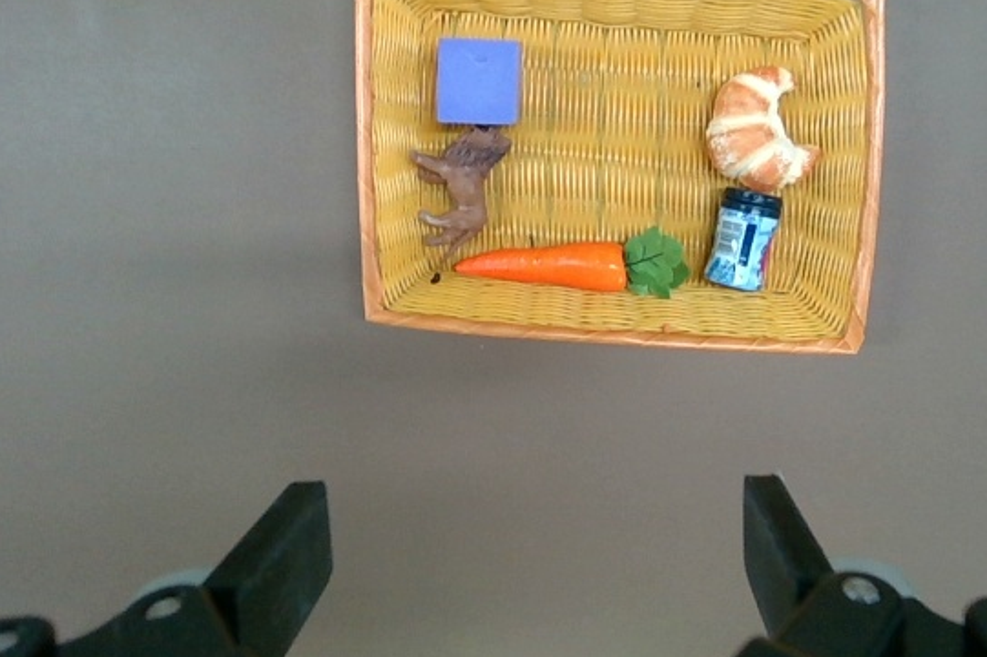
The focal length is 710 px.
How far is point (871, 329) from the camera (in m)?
0.601
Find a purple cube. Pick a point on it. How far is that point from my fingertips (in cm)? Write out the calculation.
Where the fingertips would meet: pixel (539, 488), depth ≈ 16.4 cm
Purple cube: pixel (478, 72), depth ≈ 51.7 cm
Ahead = object depth − fingertip depth = 51.7 − 16.4 = 35.3 cm
Right of the fingertips ≈ -6.8 cm
Down from the fingertips ≈ -17.6 cm
Total distance = √(ahead² + right² + down²) = √(35.3² + (-6.8)² + (-17.6)²) = 40.0 cm
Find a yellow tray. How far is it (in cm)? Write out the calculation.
Pixel: (632, 46)
Edge pixels: (358, 138), (879, 166)
Size in the image = √((879 − 358)² + (166 − 138)²) = 522 px
Actual size ≈ 38.9 cm
Distance from the camera = focal length × actual size ÷ size in the image = 710 × 38.9 ÷ 522 = 52.9 cm
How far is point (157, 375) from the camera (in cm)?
60.3
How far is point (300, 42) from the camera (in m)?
0.577
